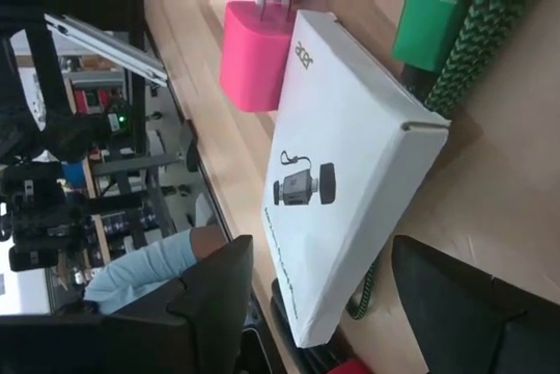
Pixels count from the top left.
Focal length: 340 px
> For alignment with the white box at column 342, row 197, what lateral step should the arm take? Use inches.
right by 0.2
> Which direction along the image's vertical axis must the gripper shift to point at the white box?
up
